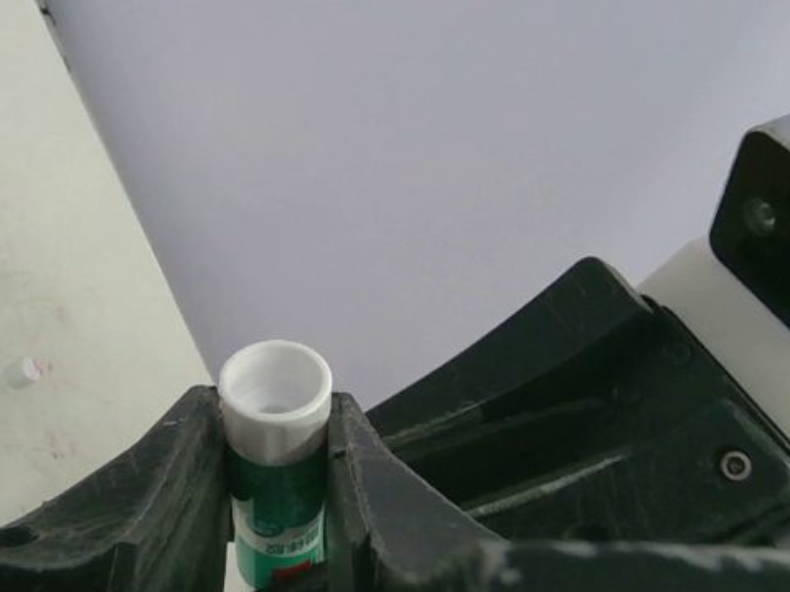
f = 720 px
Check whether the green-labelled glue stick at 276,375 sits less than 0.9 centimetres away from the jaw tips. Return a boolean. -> false
